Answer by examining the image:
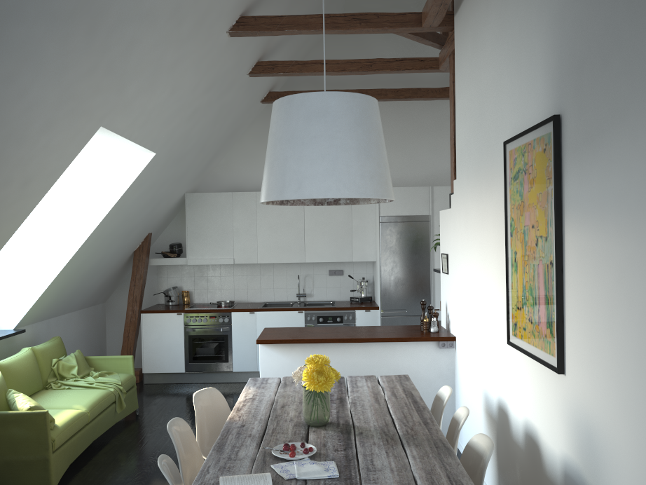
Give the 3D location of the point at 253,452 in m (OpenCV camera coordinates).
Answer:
(-0.32, 0.97, 2.86)

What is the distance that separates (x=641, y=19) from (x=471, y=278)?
2717 millimetres

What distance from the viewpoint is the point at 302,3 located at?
6.46 m

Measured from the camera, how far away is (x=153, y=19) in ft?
13.0

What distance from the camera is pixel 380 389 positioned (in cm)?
400

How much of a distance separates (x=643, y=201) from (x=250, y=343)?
5.95 metres

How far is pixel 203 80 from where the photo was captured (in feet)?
18.2

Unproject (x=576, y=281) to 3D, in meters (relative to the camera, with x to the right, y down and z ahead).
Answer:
(1.09, 0.17, 2.69)

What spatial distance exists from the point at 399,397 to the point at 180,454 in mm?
1351

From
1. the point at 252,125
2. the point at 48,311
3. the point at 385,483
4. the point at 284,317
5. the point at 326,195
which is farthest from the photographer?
the point at 252,125

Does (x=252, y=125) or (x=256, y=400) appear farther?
(x=252, y=125)

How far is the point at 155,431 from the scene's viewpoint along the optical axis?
225 inches

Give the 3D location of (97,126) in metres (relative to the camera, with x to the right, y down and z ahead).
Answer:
(-1.58, -0.81, 4.33)

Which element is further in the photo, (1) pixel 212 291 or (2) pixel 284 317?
(1) pixel 212 291

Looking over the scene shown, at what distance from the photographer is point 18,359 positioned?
5.27 meters

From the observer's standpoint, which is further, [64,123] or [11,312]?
[11,312]

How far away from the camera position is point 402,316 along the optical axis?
7523 mm

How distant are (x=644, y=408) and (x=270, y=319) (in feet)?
18.7

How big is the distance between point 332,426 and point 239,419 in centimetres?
53

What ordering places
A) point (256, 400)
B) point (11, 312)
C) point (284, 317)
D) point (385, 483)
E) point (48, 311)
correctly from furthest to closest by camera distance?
1. point (284, 317)
2. point (48, 311)
3. point (11, 312)
4. point (256, 400)
5. point (385, 483)

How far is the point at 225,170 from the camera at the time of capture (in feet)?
27.2

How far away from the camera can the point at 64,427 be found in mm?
4500

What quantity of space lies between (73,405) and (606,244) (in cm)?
428
